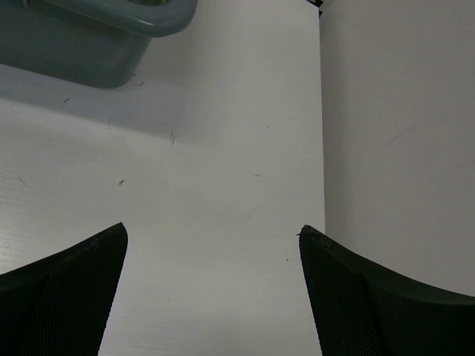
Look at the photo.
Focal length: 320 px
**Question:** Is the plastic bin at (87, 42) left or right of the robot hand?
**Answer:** left

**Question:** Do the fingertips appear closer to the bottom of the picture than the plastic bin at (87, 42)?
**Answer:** yes

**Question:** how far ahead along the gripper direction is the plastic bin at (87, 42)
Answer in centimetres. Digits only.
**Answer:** 18.9

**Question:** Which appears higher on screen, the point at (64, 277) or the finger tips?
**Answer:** the finger tips

